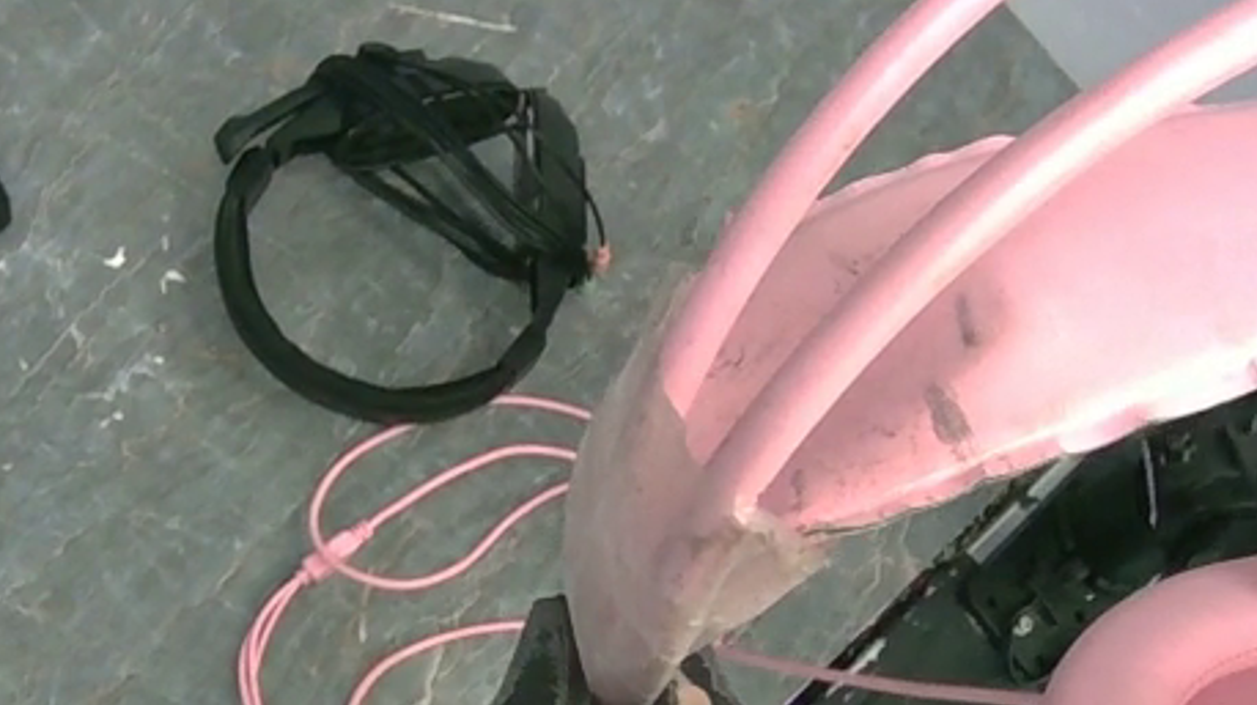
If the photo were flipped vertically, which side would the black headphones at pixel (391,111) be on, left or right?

Left

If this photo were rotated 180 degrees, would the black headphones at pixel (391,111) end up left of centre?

No

